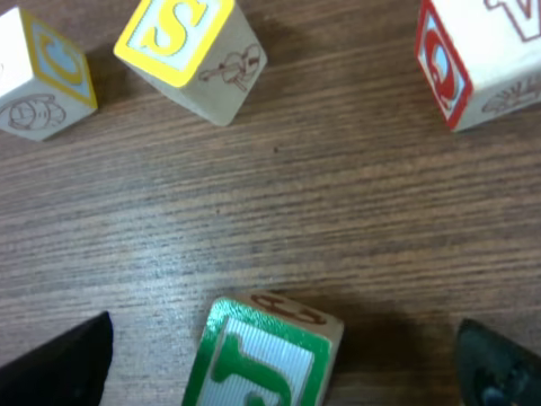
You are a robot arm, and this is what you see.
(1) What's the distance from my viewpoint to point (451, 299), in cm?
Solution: approx. 10.1 centimetres
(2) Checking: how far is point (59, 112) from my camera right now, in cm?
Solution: approx. 13.6 centimetres
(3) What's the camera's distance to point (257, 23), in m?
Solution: approx. 0.133 metres
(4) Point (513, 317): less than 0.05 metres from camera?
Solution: no
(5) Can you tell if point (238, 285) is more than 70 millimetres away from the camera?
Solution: yes
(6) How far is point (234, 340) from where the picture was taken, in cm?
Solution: approx. 8.6 centimetres
